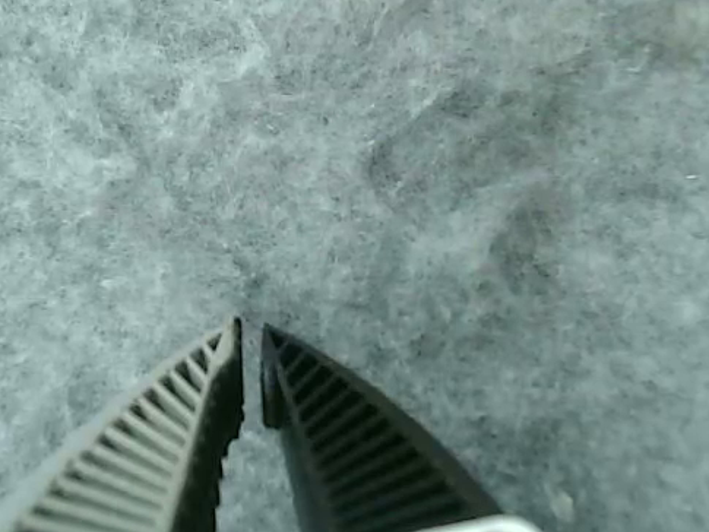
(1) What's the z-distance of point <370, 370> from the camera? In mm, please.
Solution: 141mm, roughly.
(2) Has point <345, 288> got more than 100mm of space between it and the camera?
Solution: yes
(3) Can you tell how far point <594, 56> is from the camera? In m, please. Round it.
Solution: 0.16m, roughly.
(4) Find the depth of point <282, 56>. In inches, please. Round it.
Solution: Approximately 6in.
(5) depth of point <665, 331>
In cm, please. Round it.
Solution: Its depth is about 15cm.
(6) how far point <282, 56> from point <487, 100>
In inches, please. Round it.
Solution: About 2in apart.
